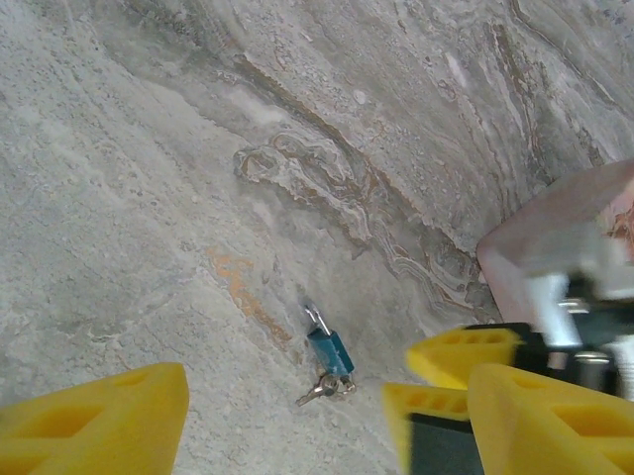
Would you say point (105, 429) or point (415, 80) is farther from the camera?
A) point (105, 429)
B) point (415, 80)
Answer: B
Would you say the small teal padlock at (331, 349) or point (459, 212) is farther from the camera?
A) point (459, 212)
B) the small teal padlock at (331, 349)
Answer: A
Would you say the grey marble-patterned table at (198, 148) or point (585, 313) is farther from the camera?
A) point (585, 313)
B) the grey marble-patterned table at (198, 148)
Answer: B
